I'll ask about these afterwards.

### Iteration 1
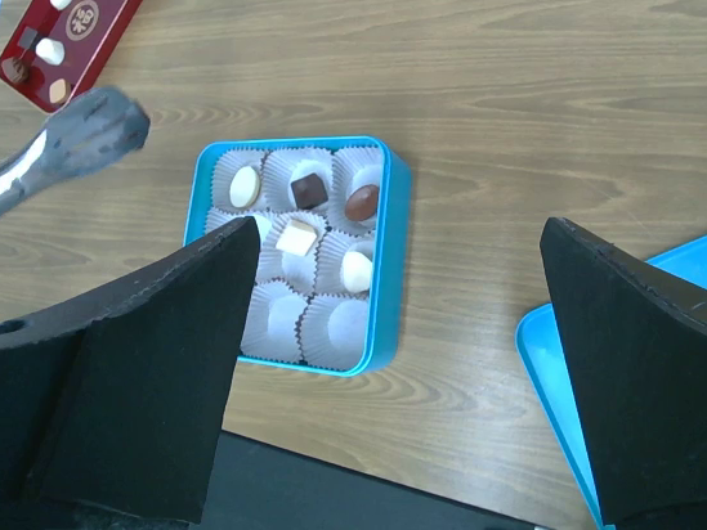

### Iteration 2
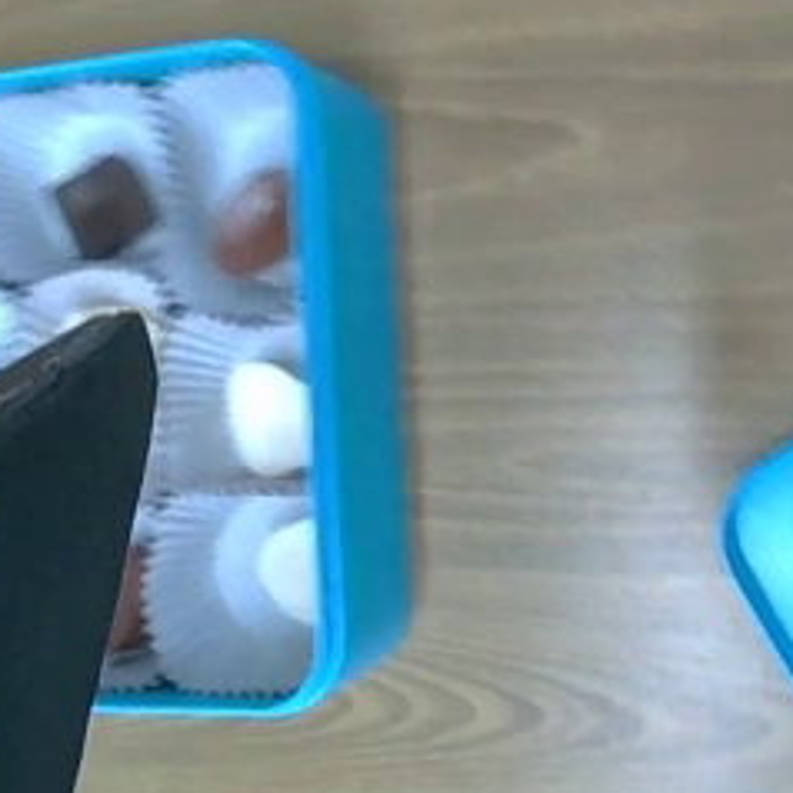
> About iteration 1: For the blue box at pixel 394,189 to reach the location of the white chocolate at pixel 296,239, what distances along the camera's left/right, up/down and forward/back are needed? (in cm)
Left 8.5cm, down 4.1cm, forward 3.8cm
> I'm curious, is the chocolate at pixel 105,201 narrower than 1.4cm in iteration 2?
Nope
